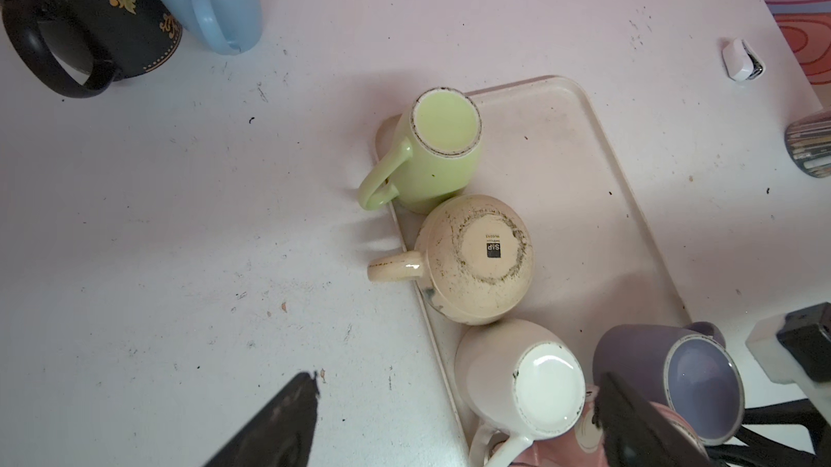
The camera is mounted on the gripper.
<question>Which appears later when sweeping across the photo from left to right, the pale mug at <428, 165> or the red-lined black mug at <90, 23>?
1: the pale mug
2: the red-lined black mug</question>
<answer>1: the pale mug</answer>
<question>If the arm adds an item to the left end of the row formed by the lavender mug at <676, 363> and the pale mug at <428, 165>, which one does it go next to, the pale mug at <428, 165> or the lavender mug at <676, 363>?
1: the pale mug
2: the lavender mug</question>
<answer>1: the pale mug</answer>
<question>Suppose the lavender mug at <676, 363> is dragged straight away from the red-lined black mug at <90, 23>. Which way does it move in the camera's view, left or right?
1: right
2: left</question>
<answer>1: right</answer>
